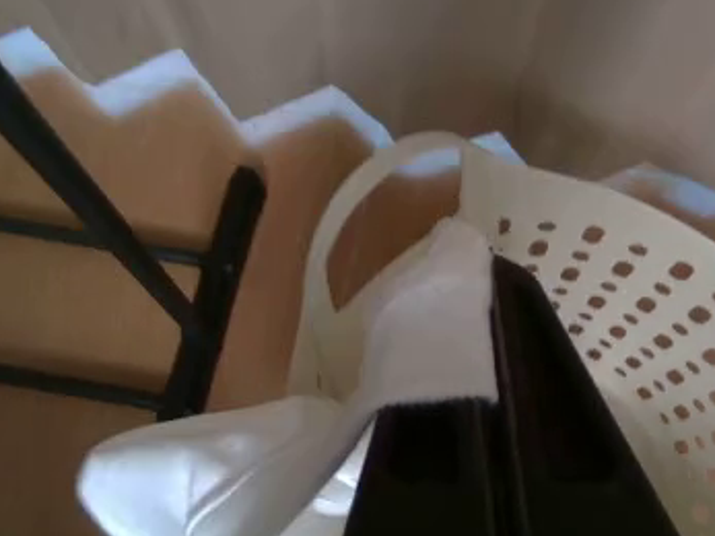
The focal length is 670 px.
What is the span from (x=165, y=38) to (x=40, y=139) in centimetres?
46.8

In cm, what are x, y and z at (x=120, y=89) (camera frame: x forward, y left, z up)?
(88.1, 29.1, 22.0)

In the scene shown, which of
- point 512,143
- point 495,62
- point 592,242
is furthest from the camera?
point 512,143

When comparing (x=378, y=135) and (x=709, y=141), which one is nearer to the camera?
(x=709, y=141)

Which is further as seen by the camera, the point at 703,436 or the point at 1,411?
the point at 1,411

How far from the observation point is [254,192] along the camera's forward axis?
81.6cm

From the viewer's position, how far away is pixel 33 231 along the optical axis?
2.677ft

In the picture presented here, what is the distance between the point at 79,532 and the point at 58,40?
0.52 metres

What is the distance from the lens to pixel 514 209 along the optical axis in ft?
1.57

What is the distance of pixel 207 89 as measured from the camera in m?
0.90

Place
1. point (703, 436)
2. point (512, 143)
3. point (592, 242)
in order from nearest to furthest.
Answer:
point (592, 242)
point (703, 436)
point (512, 143)

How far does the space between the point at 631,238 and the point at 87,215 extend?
382 millimetres

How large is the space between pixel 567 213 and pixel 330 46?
0.39 metres

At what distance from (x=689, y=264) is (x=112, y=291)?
2.007ft

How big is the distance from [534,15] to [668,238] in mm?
282

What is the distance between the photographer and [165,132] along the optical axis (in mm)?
879

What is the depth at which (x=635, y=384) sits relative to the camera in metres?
0.65

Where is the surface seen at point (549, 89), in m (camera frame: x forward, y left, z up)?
(0.715, -0.206, 0.190)

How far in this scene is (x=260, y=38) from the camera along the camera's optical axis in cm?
72.7

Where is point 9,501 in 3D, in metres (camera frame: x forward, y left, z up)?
(0.707, 0.353, -0.240)

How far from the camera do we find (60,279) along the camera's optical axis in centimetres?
80.1

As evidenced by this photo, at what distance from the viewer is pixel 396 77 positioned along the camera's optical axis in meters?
0.76
